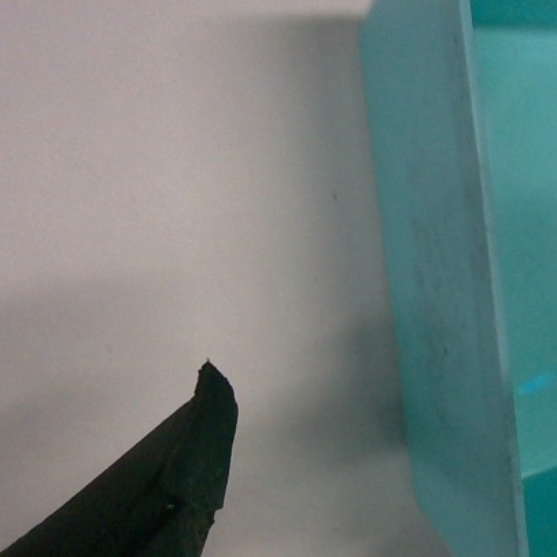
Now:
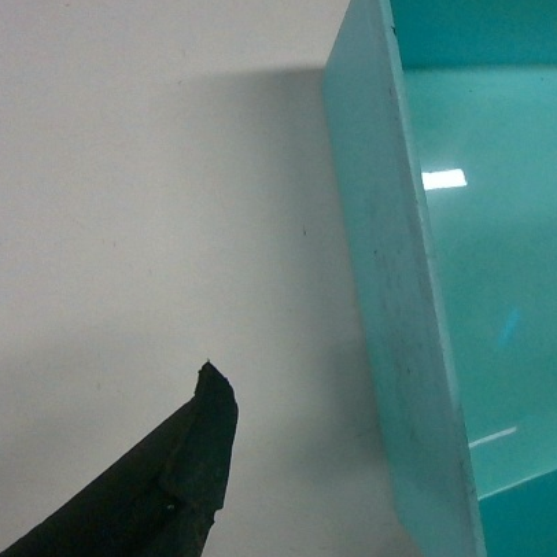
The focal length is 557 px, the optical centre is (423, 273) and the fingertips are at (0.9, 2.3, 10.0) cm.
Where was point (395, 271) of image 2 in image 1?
[439, 243]
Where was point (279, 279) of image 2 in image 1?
[305, 245]
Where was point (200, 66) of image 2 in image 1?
[229, 7]
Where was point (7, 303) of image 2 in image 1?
[13, 255]
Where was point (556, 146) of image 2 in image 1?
out of view
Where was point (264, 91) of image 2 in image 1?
[296, 39]
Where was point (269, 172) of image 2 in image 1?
[299, 128]
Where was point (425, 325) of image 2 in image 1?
[474, 303]
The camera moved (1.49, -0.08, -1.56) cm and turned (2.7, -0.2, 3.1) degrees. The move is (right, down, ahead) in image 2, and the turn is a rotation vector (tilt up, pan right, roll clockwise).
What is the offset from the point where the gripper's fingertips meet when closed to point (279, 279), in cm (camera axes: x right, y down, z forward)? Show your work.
Match in image 1: (305, 245)
Lens distortion: small
Without the rotation = (305, 245) rotated by (-2.7, 0.2, -3.1) degrees = (307, 278)
Shift in x = 307 - 279 = 28 px
Pixels from centre = 307 - 423 = -116 px
Depth = (focal length * move right - pixels from centre * move ahead) / shift = (557 * 1.49 - (-116) * (-1.56)) / 28 = (829.93 - 180.96) / 28 = 648.97 / 28 = 23.2 cm
Right of the camera = (x - centre x) * depth / focal length = (279 - 423) * 23.2 / 557 = -6.0 cm
Down from the camera = (y - centre y) * depth / focal length = (279 - 273) * 23.2 / 557 = 0.2 cm
From the fingertips = (right, down, depth) - fingertips = (-6.0, 0.2, 23.2) - (0.9, 2.3, 10.0) = (-6.9, -2.1, 13.2) cm
Would the fingertips close on that exact spot? no
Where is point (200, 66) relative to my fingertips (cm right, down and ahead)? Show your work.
Match in image 1: (229, 7)
Lens distortion: small
Without the rotation = (229, 7) rotated by (-2.7, 0.2, -3.1) degrees = (222, 49)
Shift in x = 222 - 200 = 22 px
Pixels from centre = 222 - 423 = -201 px
Depth = (focal length * move right - pixels from centre * move ahead) / shift = (557 * 1.49 - (-201) * (-1.56)) / 22 = (829.93 - 313.56) / 22 = 516.37 / 22 = 23.5 cm
Right of the camera = (x - centre x) * depth / focal length = (200 - 423) * 23.5 / 557 = -9.4 cm
Down from the camera = (y - centre y) * depth / focal length = (66 - 273) * 23.5 / 557 = -8.7 cm
From the fingertips = (right, down, depth) - fingertips = (-9.4, -8.7, 23.5) - (0.9, 2.3, 10.0) = (-10.3, -11.0, 13.5) cm
Would the fingertips close on that exact spot? no
